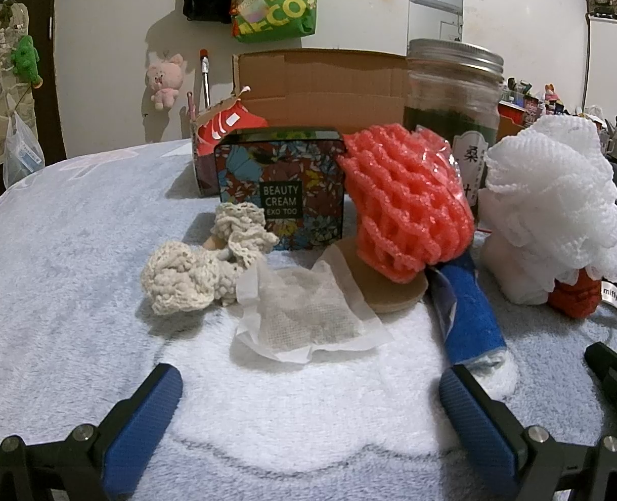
Prompt: Compare the depth of the spot at x=183, y=76 and the spot at x=414, y=302; which is closer to the camera? Reply in plain English.
Response: Comparing the spot at x=183, y=76 and the spot at x=414, y=302, the smaller distance from the camera belongs to the spot at x=414, y=302.

Prompt: For this image, determine the depth of the plush toy at x=165, y=79. Reply in plain English.
Response: The picture puts the plush toy at x=165, y=79 at a depth of 108.3 centimetres.

Prompt: Please identify which of the spot at x=138, y=487 and the spot at x=343, y=175 is nearest the camera. Reply in plain English.
Response: Of the spot at x=138, y=487 and the spot at x=343, y=175, the lower depth value goes to the spot at x=138, y=487.

